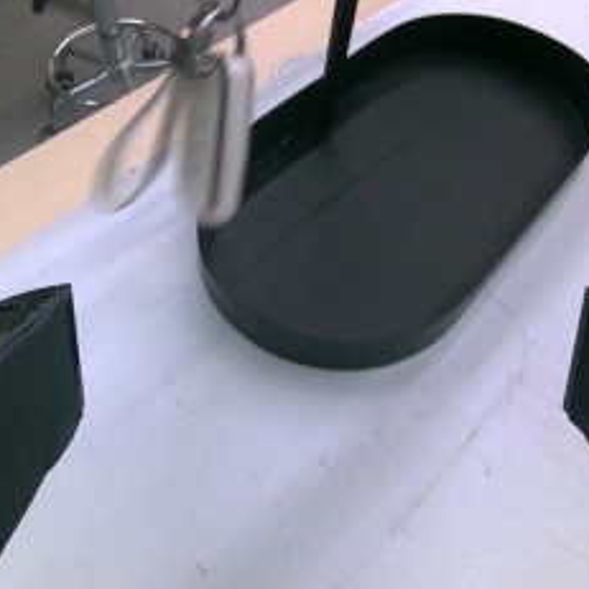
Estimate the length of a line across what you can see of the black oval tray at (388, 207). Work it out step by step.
Real size ~ 15.4 cm
Edges: (292, 99), (496, 263)
Apparent size = sqrt((496 - 292)**2 + (263 - 99)**2) = 262 px
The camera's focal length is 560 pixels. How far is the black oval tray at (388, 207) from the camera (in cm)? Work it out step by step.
Depth = focal length * real size / apparent size = 560 * 15.4 / 262 = 32.9 cm
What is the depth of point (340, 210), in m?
0.320
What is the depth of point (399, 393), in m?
0.259
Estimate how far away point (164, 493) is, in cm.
23.4
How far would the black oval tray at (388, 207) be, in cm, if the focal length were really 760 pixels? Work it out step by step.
Depth = focal length * real size / apparent size = 760 * 15.4 / 262 = 44.7 cm
